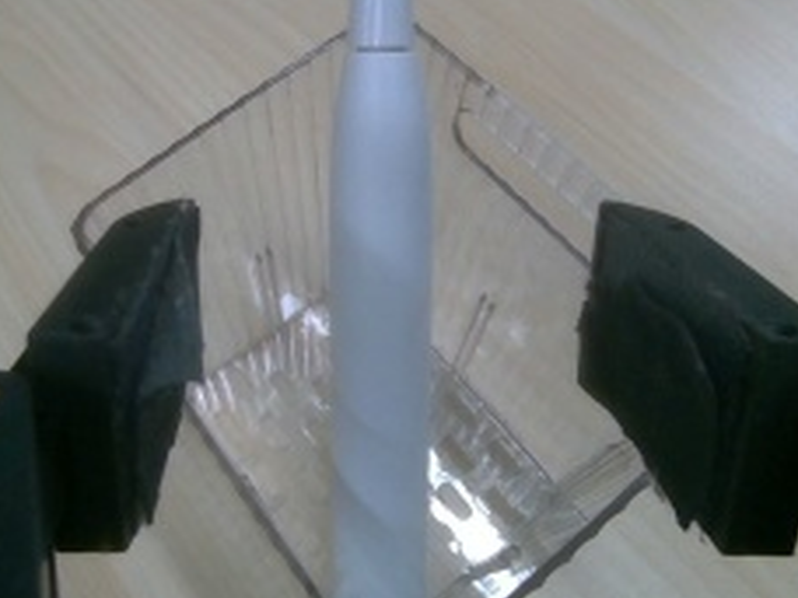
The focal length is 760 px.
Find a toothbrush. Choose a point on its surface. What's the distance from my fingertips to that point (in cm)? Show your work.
Where the fingertips would meet: at (384, 246), depth ≈ 11.2 cm
Toothbrush: at (379, 148), depth ≈ 16.9 cm
Forward = object depth - fingertip depth = 16.9 - 11.2 = 5.7 cm
Right of the fingertips ≈ 0.3 cm
Down from the fingertips ≈ -1.8 cm
Straight-line distance = sqrt(forward^2 + right^2 + down^2) = sqrt(5.7^2 + 0.3^2 + (-1.8)^2) = 6.0 cm
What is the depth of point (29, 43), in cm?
33.9
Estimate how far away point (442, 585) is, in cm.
21.9
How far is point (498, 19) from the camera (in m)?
0.35
